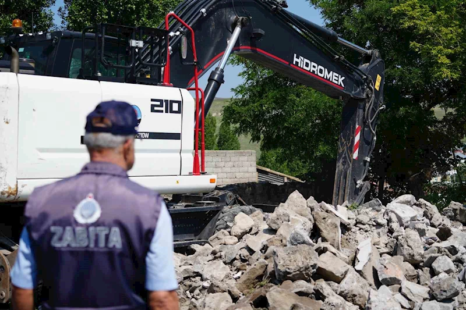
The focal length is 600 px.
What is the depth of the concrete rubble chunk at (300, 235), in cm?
664.1
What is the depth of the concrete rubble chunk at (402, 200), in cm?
960.2
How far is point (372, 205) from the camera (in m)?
9.562
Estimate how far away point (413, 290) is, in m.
6.371
